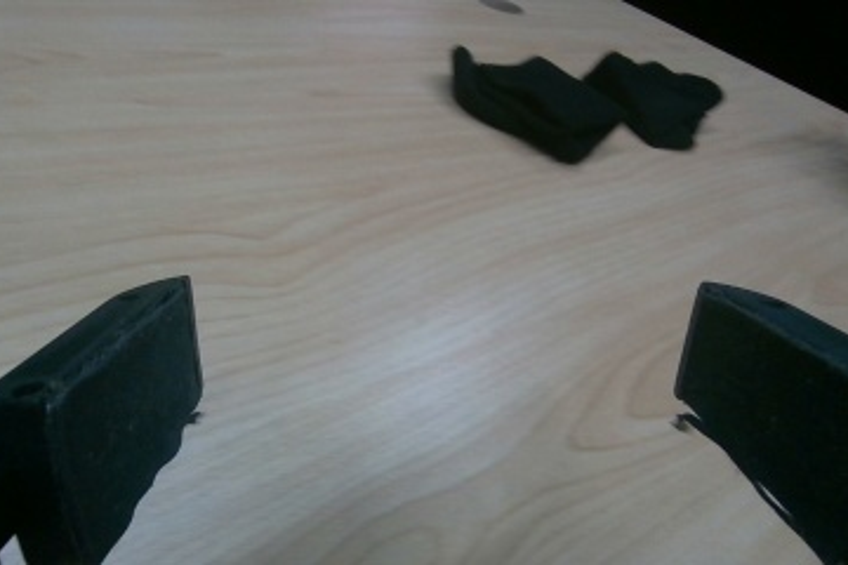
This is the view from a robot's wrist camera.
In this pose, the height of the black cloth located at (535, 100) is 28 mm.
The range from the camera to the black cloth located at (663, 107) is 340 mm.
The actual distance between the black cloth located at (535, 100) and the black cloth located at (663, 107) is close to 119 mm.
